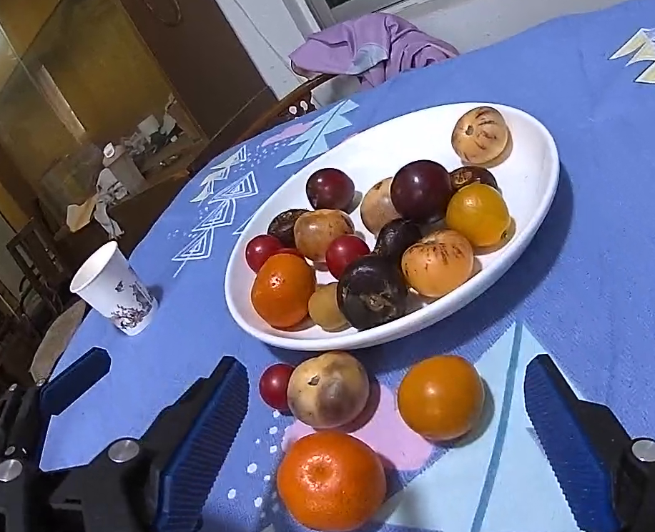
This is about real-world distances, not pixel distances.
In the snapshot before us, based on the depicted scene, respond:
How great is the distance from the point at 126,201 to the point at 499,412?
142.9 cm

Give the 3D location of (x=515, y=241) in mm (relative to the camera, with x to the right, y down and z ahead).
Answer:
(93, -12, 203)

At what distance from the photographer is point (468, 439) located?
0.184 metres

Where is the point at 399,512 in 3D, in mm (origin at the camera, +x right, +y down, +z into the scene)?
(29, 112, 176)

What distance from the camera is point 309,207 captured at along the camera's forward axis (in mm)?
403

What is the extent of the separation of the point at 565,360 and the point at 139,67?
1.379 metres

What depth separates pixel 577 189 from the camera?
25.6 cm

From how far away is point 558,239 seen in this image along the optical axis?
0.778 ft

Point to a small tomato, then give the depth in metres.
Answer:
[278,382], 0.247 metres

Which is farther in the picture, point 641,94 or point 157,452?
point 641,94

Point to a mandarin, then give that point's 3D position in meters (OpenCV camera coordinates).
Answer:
(331,482), at (-0.001, 0.089, 0.166)

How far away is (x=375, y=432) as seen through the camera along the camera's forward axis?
21.5cm

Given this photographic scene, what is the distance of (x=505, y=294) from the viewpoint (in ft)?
0.758

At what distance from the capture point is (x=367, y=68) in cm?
107.3

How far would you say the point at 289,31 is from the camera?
54.16 inches

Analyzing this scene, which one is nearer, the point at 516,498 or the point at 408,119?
the point at 516,498

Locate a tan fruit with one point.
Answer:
(328, 390)

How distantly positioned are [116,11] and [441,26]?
1.009 m

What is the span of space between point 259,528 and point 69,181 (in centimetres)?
198.8

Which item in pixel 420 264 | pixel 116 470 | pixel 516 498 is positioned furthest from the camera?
pixel 420 264
